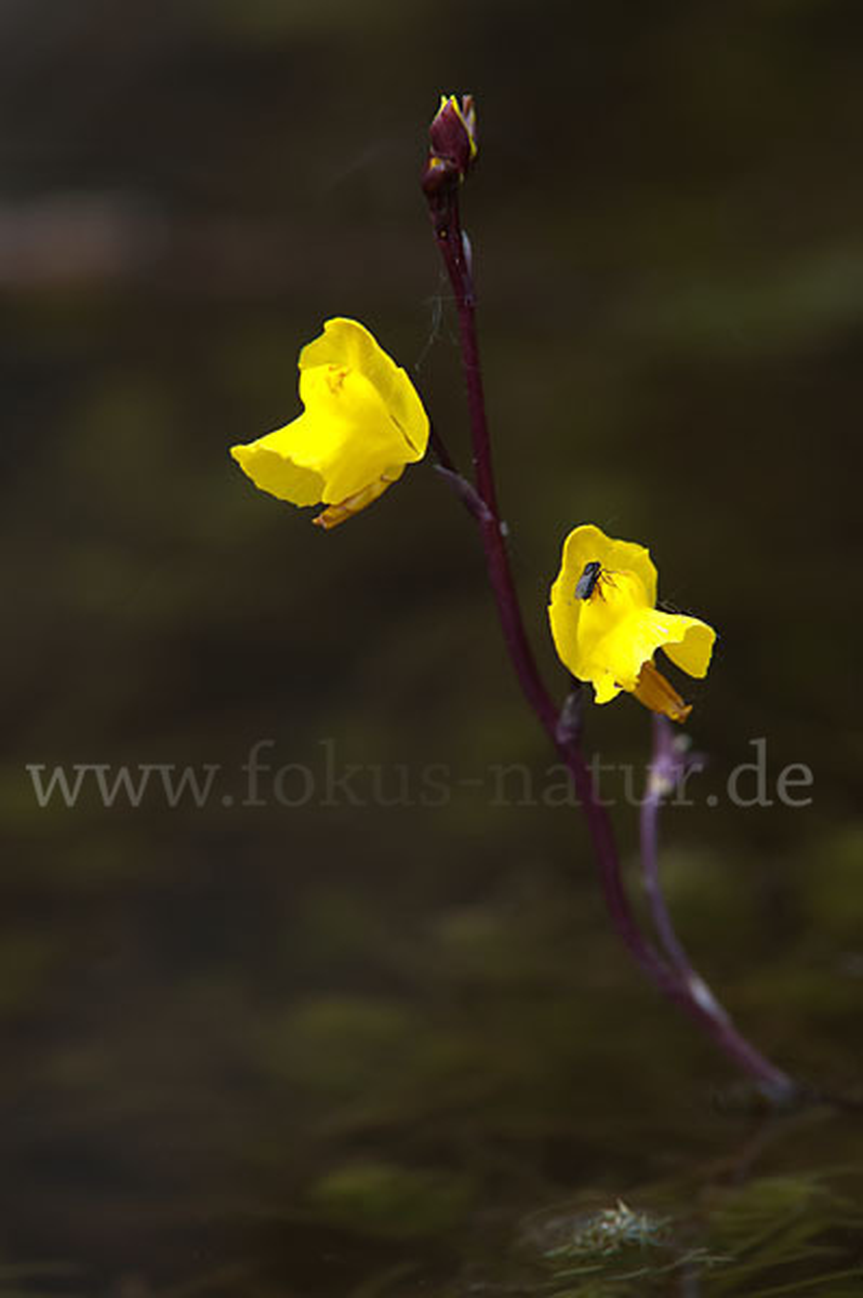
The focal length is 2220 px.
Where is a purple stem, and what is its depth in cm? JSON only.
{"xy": [541, 693], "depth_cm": 23.2}
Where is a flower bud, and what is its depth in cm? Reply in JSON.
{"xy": [450, 143], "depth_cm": 20.6}
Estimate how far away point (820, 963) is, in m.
0.27
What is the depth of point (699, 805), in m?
0.31
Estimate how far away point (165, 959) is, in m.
0.29
